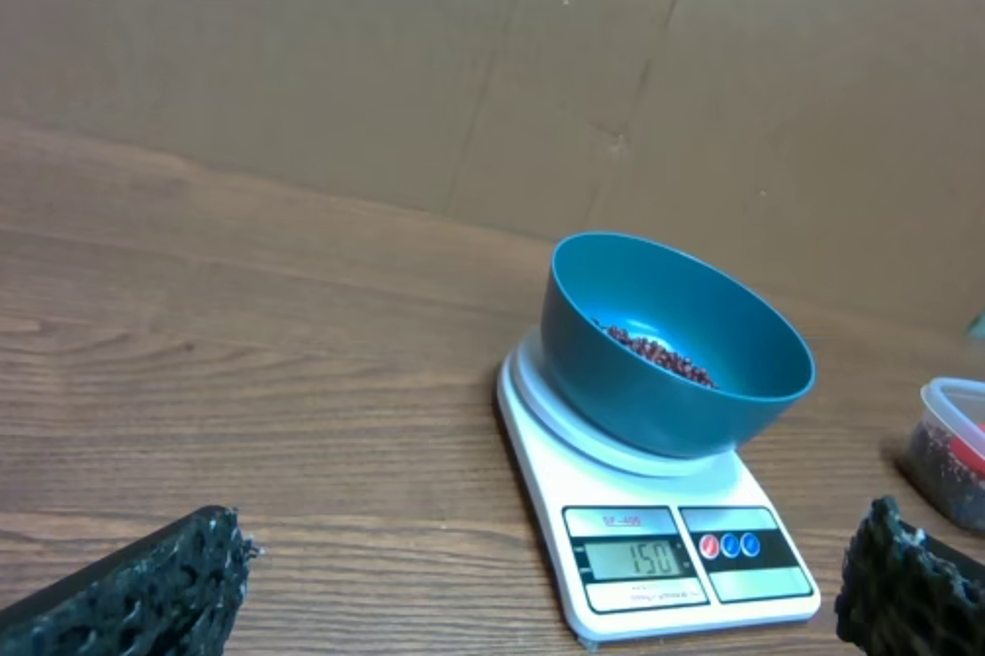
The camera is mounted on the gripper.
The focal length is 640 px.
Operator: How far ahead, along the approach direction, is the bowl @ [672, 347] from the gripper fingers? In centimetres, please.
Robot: 32.7 centimetres in the pointing direction.
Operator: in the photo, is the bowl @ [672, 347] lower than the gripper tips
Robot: No.
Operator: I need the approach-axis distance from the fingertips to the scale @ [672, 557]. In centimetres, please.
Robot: Roughly 16.7 centimetres ahead of the tips.
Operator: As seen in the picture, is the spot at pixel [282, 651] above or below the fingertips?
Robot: The spot at pixel [282, 651] appears below the fingertips in the picture.
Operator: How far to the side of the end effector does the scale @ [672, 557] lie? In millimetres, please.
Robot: My estimate is 59 millimetres right.
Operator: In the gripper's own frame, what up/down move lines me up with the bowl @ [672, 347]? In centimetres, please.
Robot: Move 14.5 centimetres down.
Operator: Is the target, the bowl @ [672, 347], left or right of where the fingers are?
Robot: Right!
